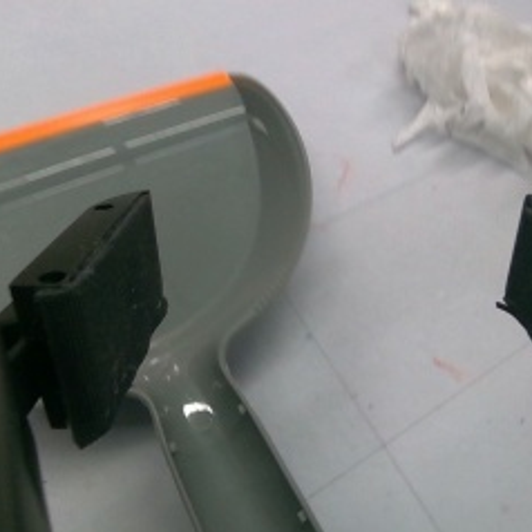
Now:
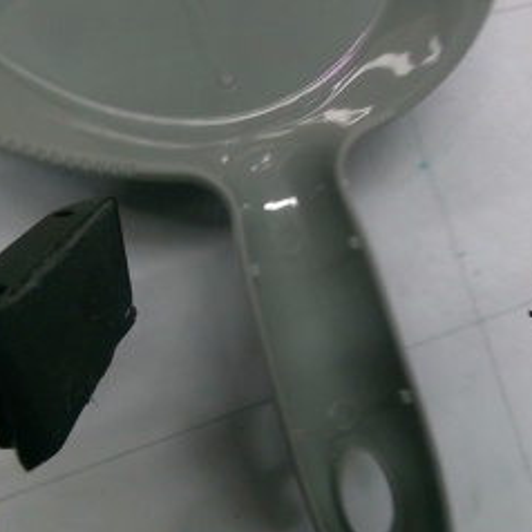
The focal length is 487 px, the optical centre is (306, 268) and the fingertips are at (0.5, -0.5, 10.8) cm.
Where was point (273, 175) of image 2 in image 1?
[182, 377]
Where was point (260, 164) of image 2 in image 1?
[172, 373]
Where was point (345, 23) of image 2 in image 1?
[229, 255]
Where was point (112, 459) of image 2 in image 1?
out of view
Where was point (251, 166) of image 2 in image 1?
[166, 377]
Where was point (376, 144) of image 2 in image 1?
[269, 329]
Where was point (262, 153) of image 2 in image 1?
[172, 364]
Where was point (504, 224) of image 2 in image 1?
[382, 364]
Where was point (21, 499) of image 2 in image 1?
out of view
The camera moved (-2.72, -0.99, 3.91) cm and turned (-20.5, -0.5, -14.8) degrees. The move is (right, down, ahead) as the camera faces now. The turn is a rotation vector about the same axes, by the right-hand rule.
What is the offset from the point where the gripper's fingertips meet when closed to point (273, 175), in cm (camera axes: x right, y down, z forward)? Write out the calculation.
In image 1: (182, 377)
Lens distortion: small
With the camera's turn undone = (182, 377) rotated by (20.5, 0.5, 14.8) degrees = (186, 168)
Parallax in x = 186 − 273 = -87 px
Pixels from centre = 186 − 306 = -120 px
Depth = (focal length × move right − pixels from centre × move ahead) / parallax = (487 × (-2.72) − (-120) × 3.91) / (-87) = (-1324.64 − (-469.2)) / (-87) = -855.44 / (-87) = 9.8 cm
Right of the camera = (x − centre x) × depth / focal length = (273 − 306) × 9.8 / 487 = -0.7 cm
Down from the camera = (y − centre y) × depth / focal length = (175 − 268) × 9.8 / 487 = -1.9 cm
From the fingertips = (right, down, depth) − fingertips = (-0.7, -1.9, 9.8) − (0.5, -0.5, 10.8) = (-1.2, -1.4, -1.0) cm
If I closed now, would that point be between the fingertips? maybe
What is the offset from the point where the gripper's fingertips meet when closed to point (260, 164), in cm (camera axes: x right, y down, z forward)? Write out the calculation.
In image 1: (172, 373)
Lens distortion: small
With the camera's turn undone = (172, 373) rotated by (20.5, 0.5, 14.8) degrees = (177, 161)
Parallax in x = 177 − 260 = -83 px
Pixels from centre = 177 − 306 = -129 px
Depth = (focal length × move right − pixels from centre × move ahead) / parallax = (487 × (-2.72) − (-129) × 3.91) / (-83) = (-1324.64 − (-504.39)) / (-83) = -820.25 / (-83) = 9.9 cm
Right of the camera = (x − centre x) × depth / focal length = (260 − 306) × 9.9 / 487 = -0.9 cm
Down from the camera = (y − centre y) × depth / focal length = (164 − 268) × 9.9 / 487 = -2.1 cm
From the fingertips = (right, down, depth) − fingertips = (-0.9, -2.1, 9.9) − (0.5, -0.5, 10.8) = (-1.4, -1.6, -0.9) cm
If I closed now, would that point be between the fingertips? no
